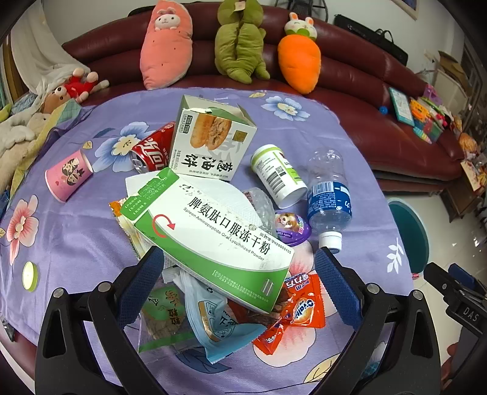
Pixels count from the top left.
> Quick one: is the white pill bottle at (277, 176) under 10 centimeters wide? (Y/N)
Y.
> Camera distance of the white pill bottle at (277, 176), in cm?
25.0 centimeters.
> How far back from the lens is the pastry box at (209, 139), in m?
0.223 meters.
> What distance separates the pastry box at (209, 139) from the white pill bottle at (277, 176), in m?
0.102 meters.
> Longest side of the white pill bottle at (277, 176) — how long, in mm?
97 millimeters.
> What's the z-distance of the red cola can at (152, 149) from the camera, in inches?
9.9 inches.
